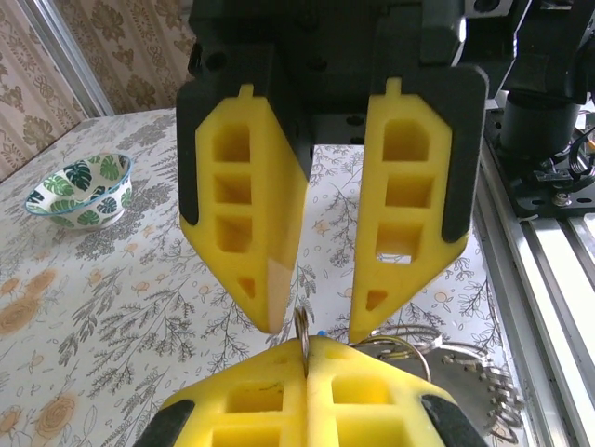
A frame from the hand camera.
breadth of the green leafy bowl ... 12.1 cm.
the green leafy bowl camera depth ... 46.8 cm.
